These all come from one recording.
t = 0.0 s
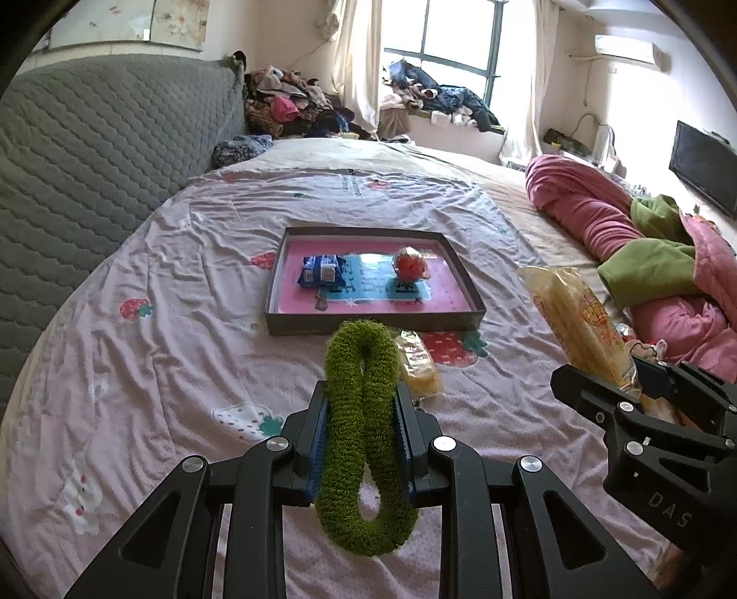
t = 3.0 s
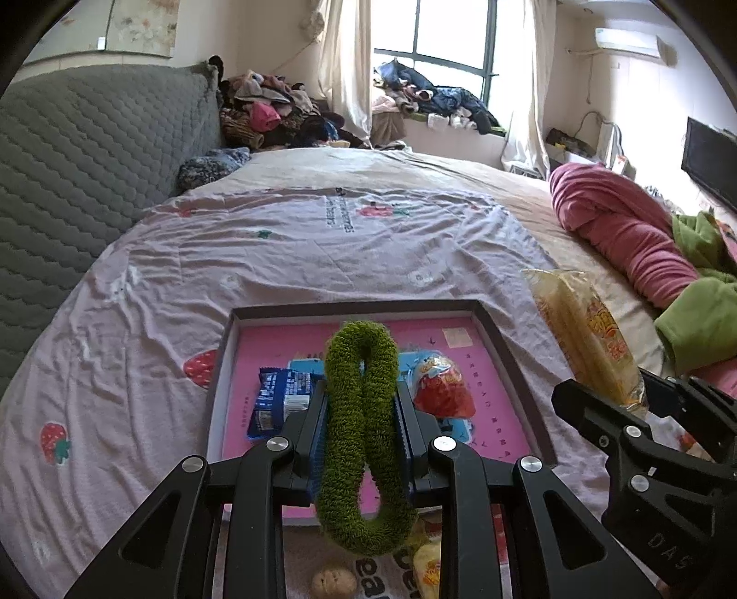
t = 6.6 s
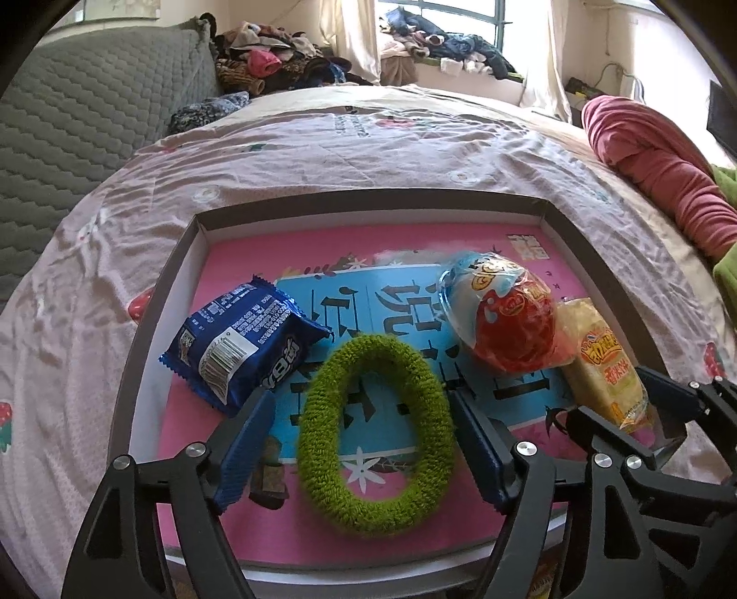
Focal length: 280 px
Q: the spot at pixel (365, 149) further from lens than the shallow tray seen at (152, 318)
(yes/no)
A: yes
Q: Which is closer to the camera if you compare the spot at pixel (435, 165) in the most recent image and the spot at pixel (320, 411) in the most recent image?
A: spot at pixel (320, 411) in the most recent image
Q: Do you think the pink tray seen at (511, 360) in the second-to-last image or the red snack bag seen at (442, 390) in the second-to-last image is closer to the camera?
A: red snack bag
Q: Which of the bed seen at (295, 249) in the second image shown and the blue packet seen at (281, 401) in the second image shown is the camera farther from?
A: bed
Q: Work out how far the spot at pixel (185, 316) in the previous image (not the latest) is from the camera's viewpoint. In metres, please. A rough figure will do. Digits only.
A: 0.33
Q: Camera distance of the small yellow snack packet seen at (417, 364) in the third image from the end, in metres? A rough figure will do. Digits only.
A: 0.31
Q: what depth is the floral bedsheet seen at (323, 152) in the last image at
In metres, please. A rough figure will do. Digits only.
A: 0.30
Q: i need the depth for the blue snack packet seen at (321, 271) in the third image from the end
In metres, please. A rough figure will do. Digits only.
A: 0.42
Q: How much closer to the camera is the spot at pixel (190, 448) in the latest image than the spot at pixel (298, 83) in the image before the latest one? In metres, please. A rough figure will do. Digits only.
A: 1.56
